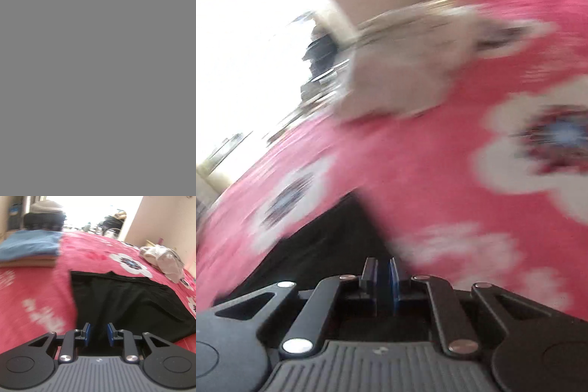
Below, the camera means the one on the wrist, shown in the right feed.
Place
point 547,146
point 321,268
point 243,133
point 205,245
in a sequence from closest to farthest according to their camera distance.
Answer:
point 547,146 → point 321,268 → point 205,245 → point 243,133

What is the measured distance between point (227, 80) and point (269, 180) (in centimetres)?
227.1

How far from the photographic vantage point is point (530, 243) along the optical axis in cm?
20.0

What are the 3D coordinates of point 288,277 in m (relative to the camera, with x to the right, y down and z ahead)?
(-0.127, 0.100, 0.320)

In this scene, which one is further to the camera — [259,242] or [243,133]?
[243,133]

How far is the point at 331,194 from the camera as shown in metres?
0.416

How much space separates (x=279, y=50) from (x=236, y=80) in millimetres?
509

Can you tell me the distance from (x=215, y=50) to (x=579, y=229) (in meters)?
2.935

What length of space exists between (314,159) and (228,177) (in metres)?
2.139

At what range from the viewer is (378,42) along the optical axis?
44.8cm

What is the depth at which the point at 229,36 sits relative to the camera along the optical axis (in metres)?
1.992

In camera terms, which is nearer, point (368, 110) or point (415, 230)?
point (415, 230)

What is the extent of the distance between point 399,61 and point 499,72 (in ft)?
0.544

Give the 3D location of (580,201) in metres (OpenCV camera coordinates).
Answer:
(0.152, 0.004, 0.189)

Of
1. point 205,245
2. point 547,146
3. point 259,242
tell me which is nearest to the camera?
point 547,146

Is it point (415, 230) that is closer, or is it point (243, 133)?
point (415, 230)

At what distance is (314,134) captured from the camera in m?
0.686

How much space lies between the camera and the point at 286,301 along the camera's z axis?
0.246ft

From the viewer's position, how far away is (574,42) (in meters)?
0.340

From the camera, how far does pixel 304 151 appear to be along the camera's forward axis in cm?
63.5

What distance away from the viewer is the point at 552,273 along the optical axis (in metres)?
0.172

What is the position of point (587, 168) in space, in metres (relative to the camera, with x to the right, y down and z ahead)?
(0.172, -0.024, 0.203)

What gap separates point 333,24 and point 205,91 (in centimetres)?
153.5
